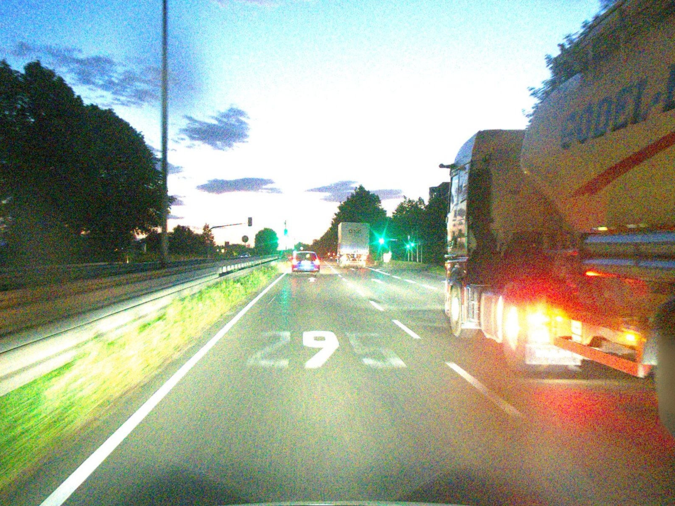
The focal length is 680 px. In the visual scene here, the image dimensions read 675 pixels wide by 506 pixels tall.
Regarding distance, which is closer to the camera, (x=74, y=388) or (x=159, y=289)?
(x=74, y=388)

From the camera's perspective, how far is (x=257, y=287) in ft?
85.4

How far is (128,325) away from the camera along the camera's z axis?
360 inches

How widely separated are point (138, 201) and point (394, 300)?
141 feet

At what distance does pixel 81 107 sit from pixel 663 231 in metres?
45.3

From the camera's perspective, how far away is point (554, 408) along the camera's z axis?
6899mm

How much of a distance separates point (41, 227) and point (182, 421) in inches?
1728

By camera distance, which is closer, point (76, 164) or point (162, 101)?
point (162, 101)

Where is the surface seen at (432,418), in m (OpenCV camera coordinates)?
(0.87, 1.46, 6.31)

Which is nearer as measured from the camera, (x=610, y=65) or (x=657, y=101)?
(x=657, y=101)

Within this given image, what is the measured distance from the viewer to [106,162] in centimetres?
5269

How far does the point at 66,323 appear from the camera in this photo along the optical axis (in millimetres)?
6546

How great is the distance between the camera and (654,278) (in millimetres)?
5869

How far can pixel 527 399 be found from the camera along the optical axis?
7208mm

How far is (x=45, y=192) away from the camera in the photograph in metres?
44.3

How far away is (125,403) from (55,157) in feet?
128

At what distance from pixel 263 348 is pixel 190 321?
1911mm

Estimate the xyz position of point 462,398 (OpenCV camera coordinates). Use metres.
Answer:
(1.32, 1.48, 7.30)

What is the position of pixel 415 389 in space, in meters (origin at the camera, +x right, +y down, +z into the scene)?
(0.88, 1.47, 7.75)

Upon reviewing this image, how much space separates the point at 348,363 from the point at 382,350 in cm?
152

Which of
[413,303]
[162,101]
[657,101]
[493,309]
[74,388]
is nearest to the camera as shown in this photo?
[657,101]

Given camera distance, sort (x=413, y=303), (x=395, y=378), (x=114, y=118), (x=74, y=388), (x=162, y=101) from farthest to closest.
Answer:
(x=114, y=118) > (x=413, y=303) > (x=162, y=101) > (x=395, y=378) > (x=74, y=388)

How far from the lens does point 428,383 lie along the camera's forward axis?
320 inches
